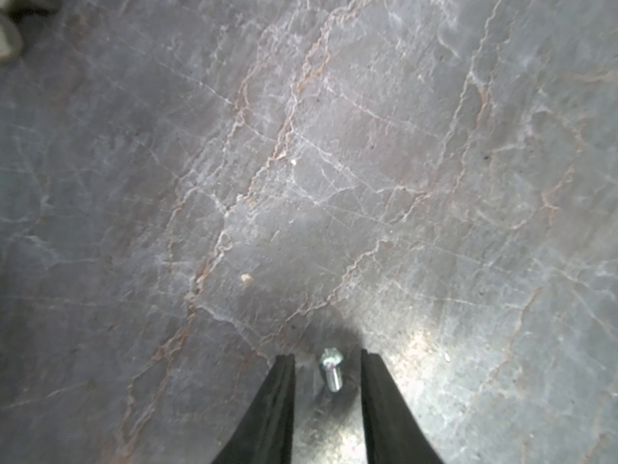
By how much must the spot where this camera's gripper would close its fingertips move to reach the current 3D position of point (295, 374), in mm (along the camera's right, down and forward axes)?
(-11, 2, 3)

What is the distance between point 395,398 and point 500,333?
6.4 cm

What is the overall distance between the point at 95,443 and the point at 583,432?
0.191 m

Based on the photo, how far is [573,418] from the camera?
0.104m

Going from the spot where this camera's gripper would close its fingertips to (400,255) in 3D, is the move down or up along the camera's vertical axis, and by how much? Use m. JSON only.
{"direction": "up", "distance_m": 0.040}

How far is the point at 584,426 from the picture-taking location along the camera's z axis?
10.4 centimetres

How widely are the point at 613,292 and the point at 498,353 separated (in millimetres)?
59

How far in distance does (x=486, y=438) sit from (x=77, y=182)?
18.1 cm

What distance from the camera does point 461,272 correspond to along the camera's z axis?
10.2 cm

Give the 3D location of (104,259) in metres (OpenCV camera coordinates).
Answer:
(-0.073, 0.009, 0.097)

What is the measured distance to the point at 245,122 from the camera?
0.325 ft

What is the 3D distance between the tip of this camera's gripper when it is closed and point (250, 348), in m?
0.029

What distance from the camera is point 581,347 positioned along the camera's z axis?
104 mm

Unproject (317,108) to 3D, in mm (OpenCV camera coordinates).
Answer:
(4, -45, 100)

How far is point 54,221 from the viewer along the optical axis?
0.096 meters

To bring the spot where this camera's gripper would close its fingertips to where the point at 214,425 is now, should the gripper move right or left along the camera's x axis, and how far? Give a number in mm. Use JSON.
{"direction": "left", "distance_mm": 40}

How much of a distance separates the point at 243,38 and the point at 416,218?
9.4 centimetres

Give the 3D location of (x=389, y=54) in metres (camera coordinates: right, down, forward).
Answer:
(0.033, -0.067, 0.102)

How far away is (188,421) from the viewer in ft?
0.321

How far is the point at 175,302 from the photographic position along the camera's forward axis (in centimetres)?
9.8

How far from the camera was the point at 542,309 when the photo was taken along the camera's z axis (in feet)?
0.340

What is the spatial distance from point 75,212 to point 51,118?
0.032 metres
